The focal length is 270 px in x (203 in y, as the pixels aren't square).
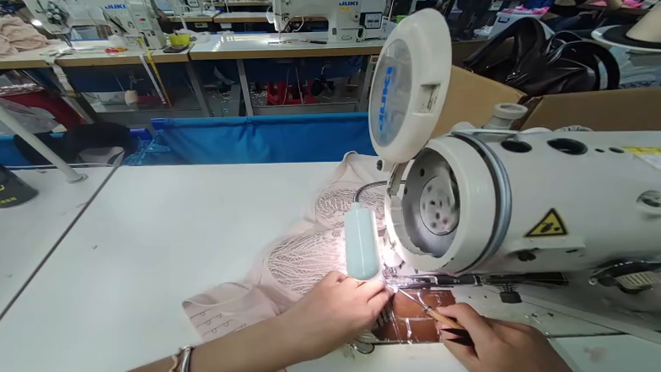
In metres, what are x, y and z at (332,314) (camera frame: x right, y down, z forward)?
(0.002, 0.156, 0.221)

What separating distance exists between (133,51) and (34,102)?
1224mm

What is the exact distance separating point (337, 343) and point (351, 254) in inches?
4.53

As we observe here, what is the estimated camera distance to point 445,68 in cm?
15.7

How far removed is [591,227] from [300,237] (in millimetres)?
277

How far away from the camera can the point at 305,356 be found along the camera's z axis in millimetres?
206

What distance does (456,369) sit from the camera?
0.24 metres

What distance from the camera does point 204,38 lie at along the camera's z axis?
1528 mm

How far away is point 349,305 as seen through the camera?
0.751 feet

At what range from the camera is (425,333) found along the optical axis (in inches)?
10.78

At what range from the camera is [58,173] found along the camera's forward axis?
0.47 m

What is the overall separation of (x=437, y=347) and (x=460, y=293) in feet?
0.30

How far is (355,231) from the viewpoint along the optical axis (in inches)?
9.21

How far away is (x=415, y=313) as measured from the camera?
292 millimetres

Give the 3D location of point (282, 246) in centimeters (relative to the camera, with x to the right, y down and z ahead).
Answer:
(-6.4, 10.8, 34.1)

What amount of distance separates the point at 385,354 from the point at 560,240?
0.23m

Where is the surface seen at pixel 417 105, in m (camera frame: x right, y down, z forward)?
(0.047, -0.058, 0.169)
